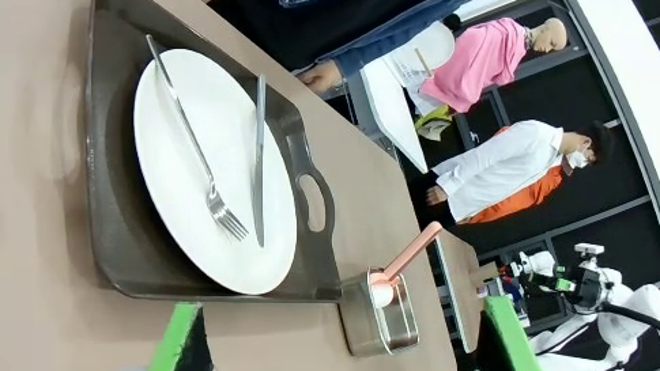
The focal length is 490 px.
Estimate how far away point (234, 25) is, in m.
0.77
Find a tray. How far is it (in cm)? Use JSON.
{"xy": [139, 257], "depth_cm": 35.0}
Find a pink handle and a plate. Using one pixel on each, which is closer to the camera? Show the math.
Pink handle: pixel (433, 230), depth ≈ 69.4 cm
Plate: pixel (218, 106), depth ≈ 51.3 cm
Comparison: 51.3 < 69.4
Closer to the camera: plate
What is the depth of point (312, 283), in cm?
60.1
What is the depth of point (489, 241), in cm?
458.6
